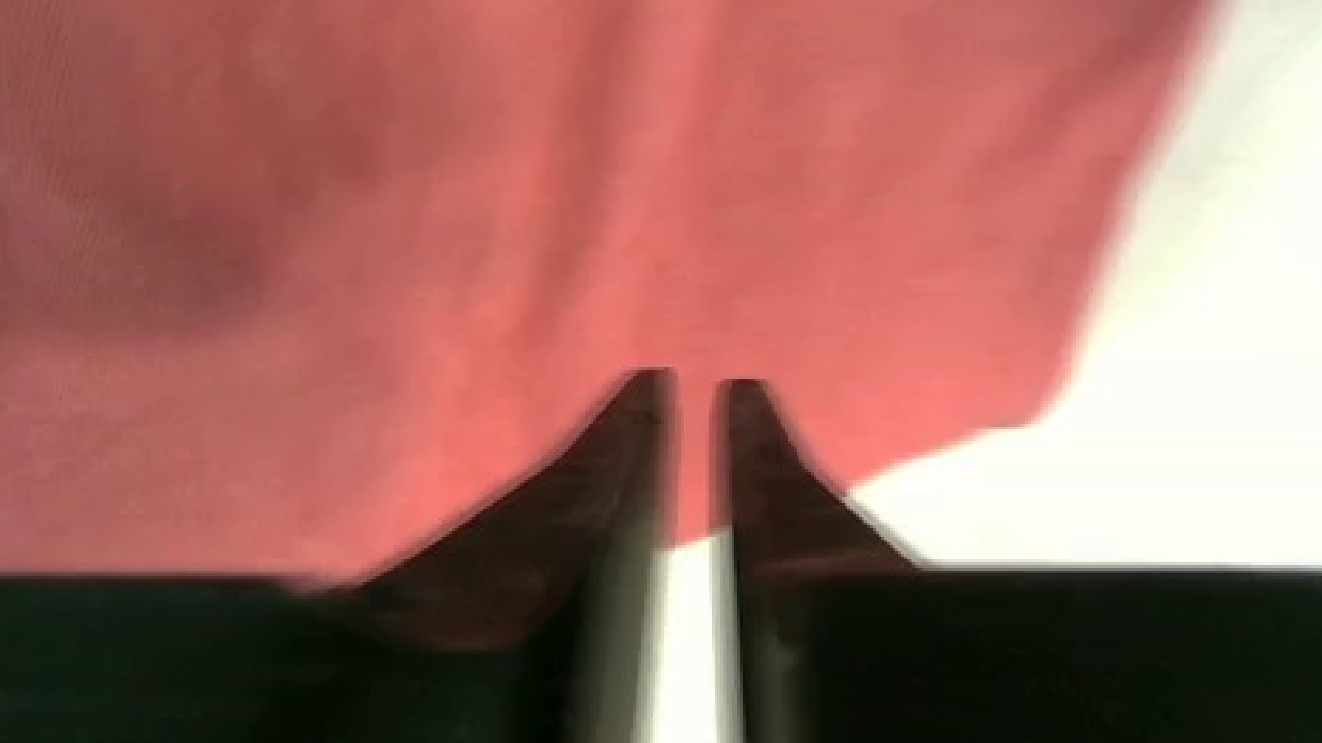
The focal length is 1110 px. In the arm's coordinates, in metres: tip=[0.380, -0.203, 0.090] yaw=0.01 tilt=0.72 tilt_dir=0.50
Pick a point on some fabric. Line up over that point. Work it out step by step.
Fabric: at (419, 12)
Going straight down, the gripper lands at: (501, 233)
Error right in the picture ≈ -0.008 m
Error up in the picture ≈ 0.040 m
Picture right, in the arm's axes = (cos(yaw), sin(yaw)) = (cos(0.01), sin(0.01)) = (1.000, 0.010)
Picture up, in the arm's axes = (-sin(yaw), cos(yaw)) = (-0.010, 1.000)
Move = error right × picture right + error up × picture up = -0.008 × (1.000, 0.010) + 0.040 × (-0.010, 1.000) = (-0.008, 0.040) m
Goal = tip + move = (0.380, -0.203) + (-0.008, 0.040) = (0.372, -0.163) m
Length of the move = √((-0.008)² + 0.040²) = 0.041 m
Lined up before moving (within 0.02 m)? 0.041 ≥ 0.02, so no
